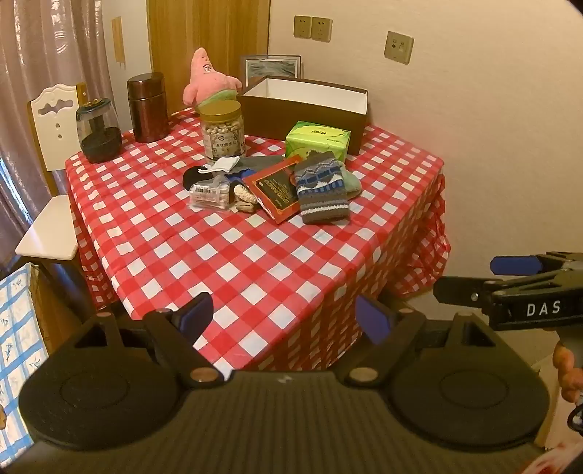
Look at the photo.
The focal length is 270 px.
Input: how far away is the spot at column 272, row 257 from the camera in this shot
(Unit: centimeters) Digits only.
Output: 42.8
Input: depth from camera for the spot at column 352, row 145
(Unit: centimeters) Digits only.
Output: 65.3
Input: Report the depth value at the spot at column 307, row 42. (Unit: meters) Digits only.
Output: 0.821
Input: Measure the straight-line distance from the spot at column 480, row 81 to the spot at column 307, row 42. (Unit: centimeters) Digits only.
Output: 61.5
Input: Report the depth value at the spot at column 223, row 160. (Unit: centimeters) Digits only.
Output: 53.6
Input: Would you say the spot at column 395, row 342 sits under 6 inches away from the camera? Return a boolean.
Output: true
